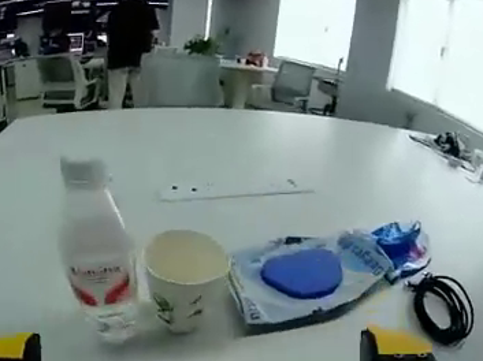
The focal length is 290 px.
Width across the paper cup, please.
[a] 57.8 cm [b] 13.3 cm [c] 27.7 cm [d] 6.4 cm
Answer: d
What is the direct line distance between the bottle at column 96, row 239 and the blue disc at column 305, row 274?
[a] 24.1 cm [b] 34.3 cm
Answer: a
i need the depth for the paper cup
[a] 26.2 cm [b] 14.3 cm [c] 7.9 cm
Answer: a
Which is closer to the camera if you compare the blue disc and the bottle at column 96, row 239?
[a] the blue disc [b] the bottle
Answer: b
